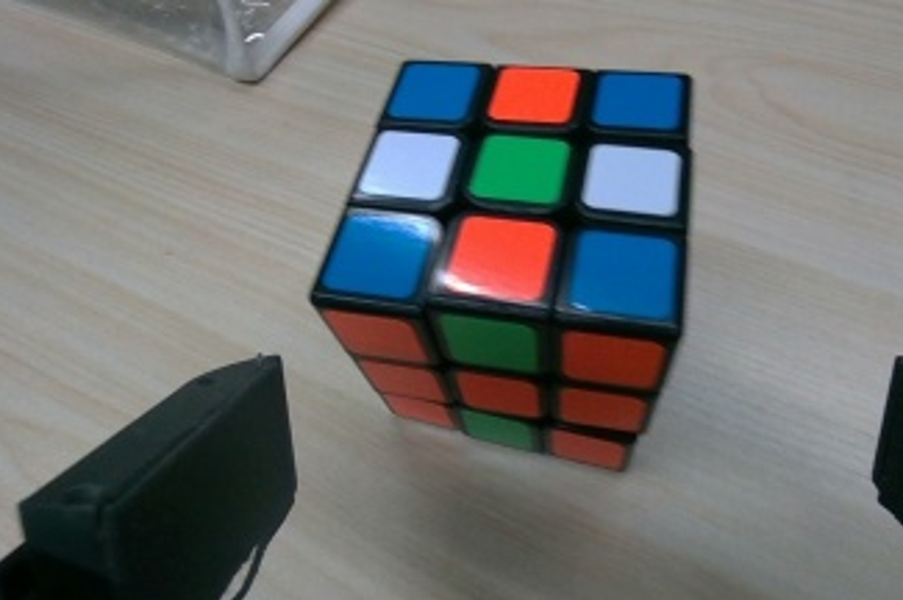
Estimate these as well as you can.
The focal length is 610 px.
7 cm wide hole, the cube pass or not
Reply YES or NO.
YES.
hey which is further back, the cube or the bag
bag
